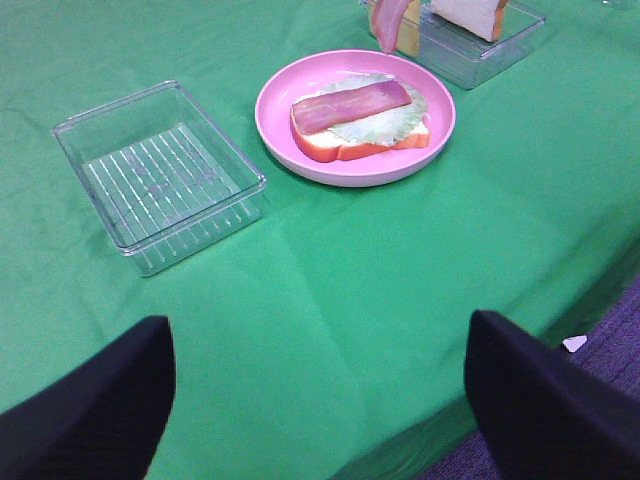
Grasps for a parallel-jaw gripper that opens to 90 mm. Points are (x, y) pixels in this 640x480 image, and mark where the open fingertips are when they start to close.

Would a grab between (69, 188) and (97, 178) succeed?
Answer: Yes

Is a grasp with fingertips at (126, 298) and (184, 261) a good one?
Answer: No

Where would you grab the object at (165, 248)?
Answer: [[73, 227], [126, 199]]

